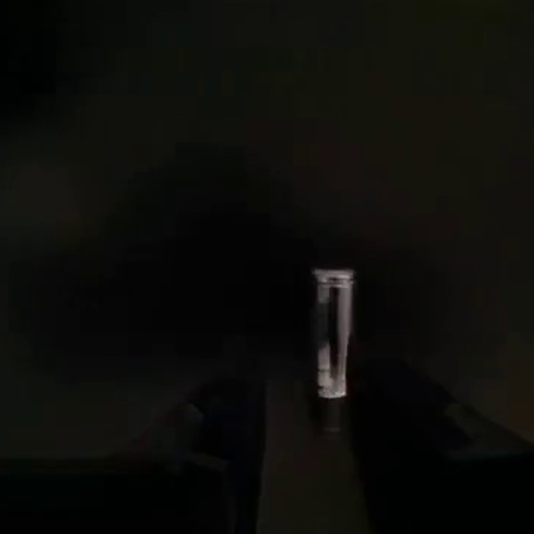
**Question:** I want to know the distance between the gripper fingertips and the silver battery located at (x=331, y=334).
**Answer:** about 0.026 meters

